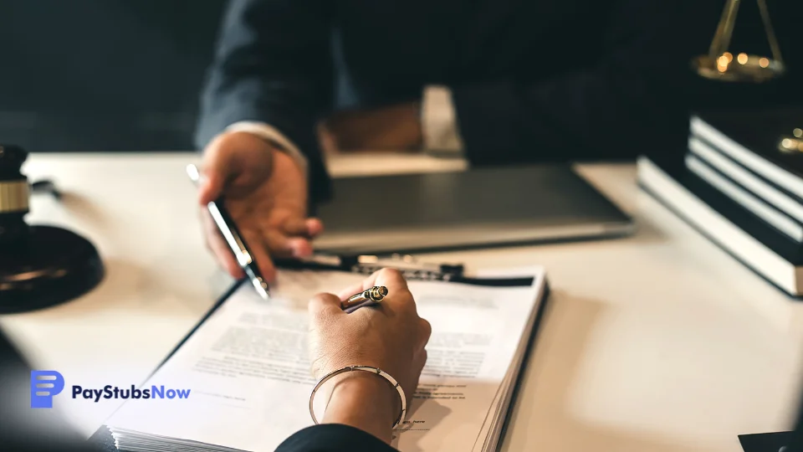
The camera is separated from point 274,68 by 1.152 m.
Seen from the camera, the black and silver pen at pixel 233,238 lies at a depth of 0.840 m.
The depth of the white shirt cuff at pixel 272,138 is 0.983 m.
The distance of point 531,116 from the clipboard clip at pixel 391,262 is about 0.377 m.
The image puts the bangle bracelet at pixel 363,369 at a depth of 0.665 m.
